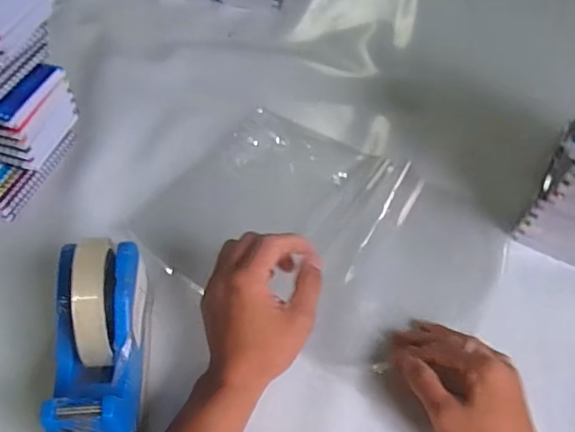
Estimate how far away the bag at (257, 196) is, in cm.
51.6
